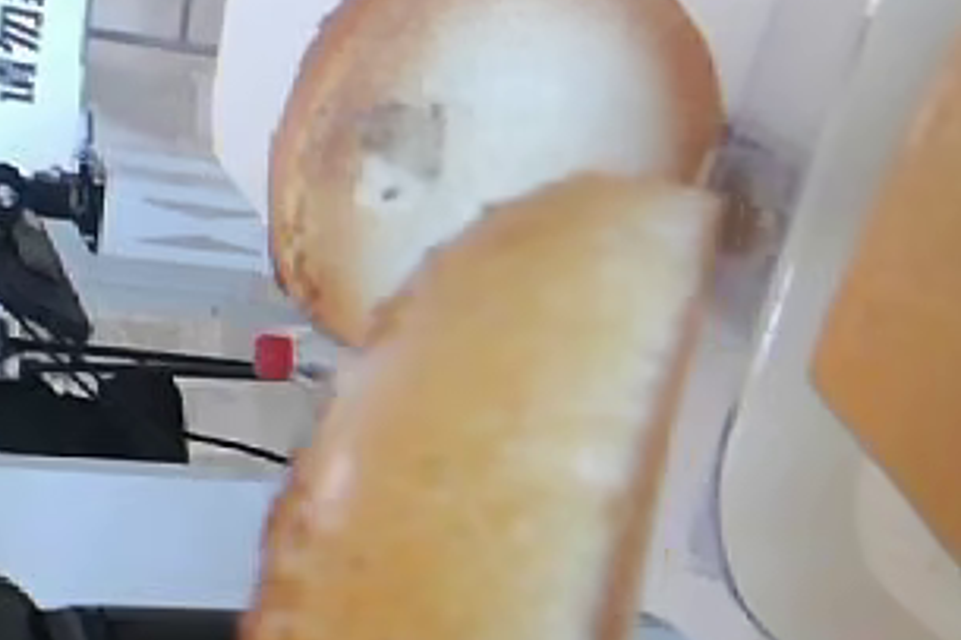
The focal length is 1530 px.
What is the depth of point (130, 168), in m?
1.212
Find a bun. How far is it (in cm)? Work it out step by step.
Position in the image: (493, 70)
Endpoints: (273, 202), (679, 6)
Size in pixels = √((679 − 273)² + (202 − 6)²) = 451 px
Actual size ≈ 9.0 cm
Depth = focal length × actual size ÷ size in pixels = 1530 × 9.0 ÷ 451 = 30.5 cm
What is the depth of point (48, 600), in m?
0.953
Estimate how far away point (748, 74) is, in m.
0.319
